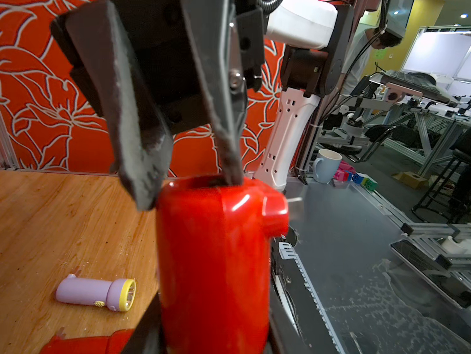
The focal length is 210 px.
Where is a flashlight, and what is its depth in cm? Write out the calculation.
Location: (94, 292)
Edges: (57, 289), (134, 296)
Span in the image = sqrt((134 - 57)**2 + (296 - 289)**2) = 77 px
Actual span ~ 12.7 cm
Depth = focal length * actual span / span in the image = 210 * 12.7 / 77 = 34.6 cm
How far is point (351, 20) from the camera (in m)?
0.317
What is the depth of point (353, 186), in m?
0.826
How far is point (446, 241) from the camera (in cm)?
58.9
